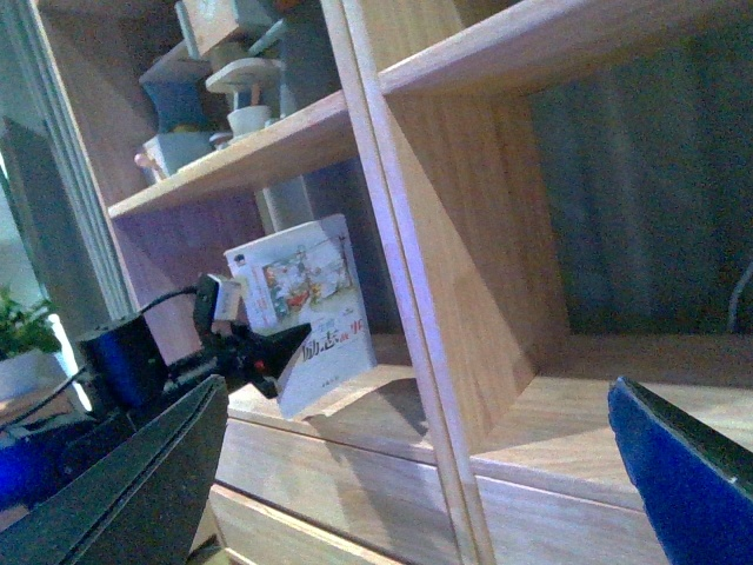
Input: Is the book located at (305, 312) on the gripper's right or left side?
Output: left
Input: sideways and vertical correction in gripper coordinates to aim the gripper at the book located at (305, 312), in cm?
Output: left 8.5 centimetres and down 20.3 centimetres
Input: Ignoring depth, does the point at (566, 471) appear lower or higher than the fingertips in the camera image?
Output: lower
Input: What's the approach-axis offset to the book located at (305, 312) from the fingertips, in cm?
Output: 34.2 centimetres
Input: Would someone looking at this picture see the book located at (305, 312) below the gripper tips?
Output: no
